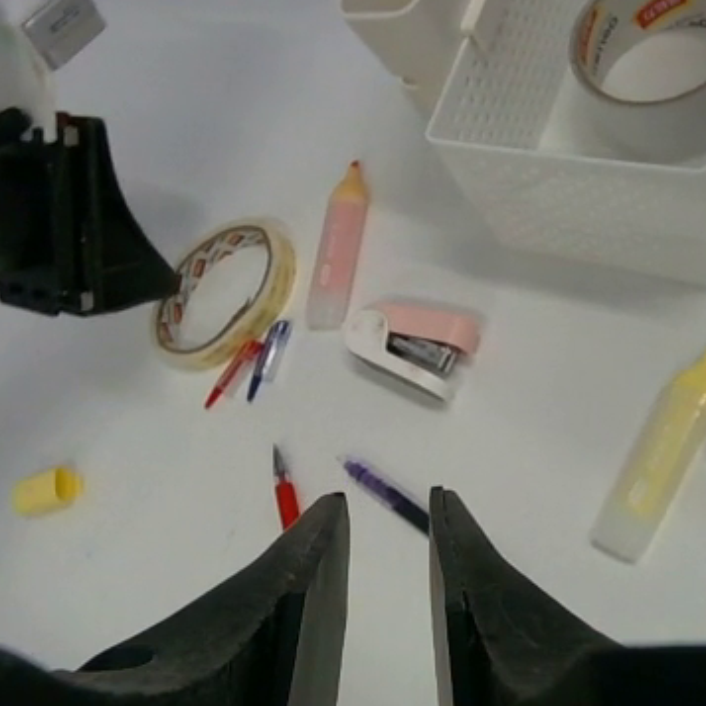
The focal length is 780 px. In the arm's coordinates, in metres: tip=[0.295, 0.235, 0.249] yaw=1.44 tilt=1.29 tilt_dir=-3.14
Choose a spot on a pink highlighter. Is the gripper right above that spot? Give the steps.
Pink highlighter: pixel (347, 204)
Going straight down, the gripper lands at: (619, 625)
Gap right in the image ≈ -0.125 m
Gap up in the image ≈ 0.239 m
Image right, in the arm's axes = (cos(yaw), sin(yaw)) = (cos(1.44), sin(1.44)) = (0.130, 0.991)
Image up, in the arm's axes = (-sin(yaw), cos(yaw)) = (-0.991, 0.130)
Move = gap right · image right + gap up · image up = -0.125 · (0.130, 0.991) + 0.239 · (-0.991, 0.130) = (-0.253, -0.093) m
Goal = tip + move = (0.295, 0.235) + (-0.253, -0.093) = (0.042, 0.142) m
Length of the move = √((-0.253)² + (-0.093)²) = 0.270 m
Lined up (within 0.02 m)? 0.270 ≥ 0.02, so no
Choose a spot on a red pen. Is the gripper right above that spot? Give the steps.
Red pen: pixel (250, 347)
Going straight down, the gripper lands at: (619, 625)
Gap right in the image ≈ -0.195 m
Gap up in the image ≈ 0.168 m
Image right, in the arm's axes = (cos(yaw), sin(yaw)) = (cos(1.44), sin(1.44)) = (0.130, 0.991)
Image up, in the arm's axes = (-sin(yaw), cos(yaw)) = (-0.991, 0.130)
Move = gap right · image right + gap up · image up = -0.195 · (0.130, 0.991) + 0.168 · (-0.991, 0.130) = (-0.192, -0.171) m
Goal = tip + move = (0.295, 0.235) + (-0.192, -0.171) = (0.103, 0.064) m
Length of the move = √((-0.192)² + (-0.171)²) = 0.257 m
Lined up (within 0.02 m)? 0.257 ≥ 0.02, so no
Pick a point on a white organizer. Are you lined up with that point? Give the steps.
White organizer: pixel (550, 192)
Going straight down, the gripper lands at: (619, 625)
Gap right in the image ≈ 0.005 m (measured parallel to the ground, though from here the point appears left of the landing spot)
Gap up in the image ≈ 0.167 m
Image right, in the arm's axes = (cos(yaw), sin(yaw)) = (cos(1.44), sin(1.44)) = (0.130, 0.991)
Image up, in the arm's axes = (-sin(yaw), cos(yaw)) = (-0.991, 0.130)
Move = gap right · image right + gap up · image up = 0.005 · (0.130, 0.991) + 0.167 · (-0.991, 0.130) = (-0.165, 0.027) m
Goal = tip + move = (0.295, 0.235) + (-0.165, 0.027) = (0.130, 0.262) m
Length of the move = √((-0.165)² + 0.027²) = 0.167 m
Lined up (within 0.02 m)? 0.167 ≥ 0.02, so no
